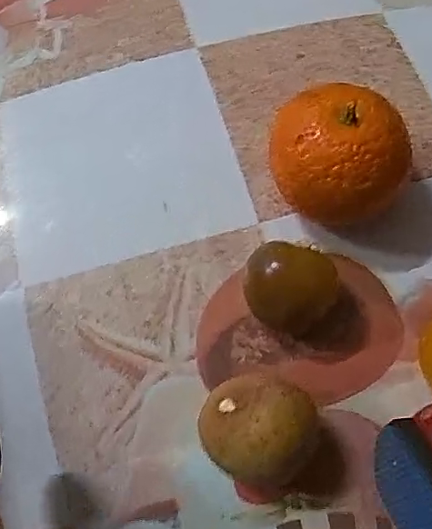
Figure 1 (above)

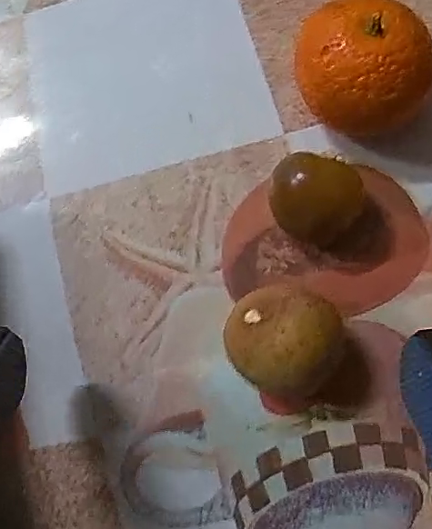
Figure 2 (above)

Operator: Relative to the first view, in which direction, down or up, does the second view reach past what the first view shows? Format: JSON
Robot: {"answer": "down"}
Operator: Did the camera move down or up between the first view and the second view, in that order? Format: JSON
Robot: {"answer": "down"}
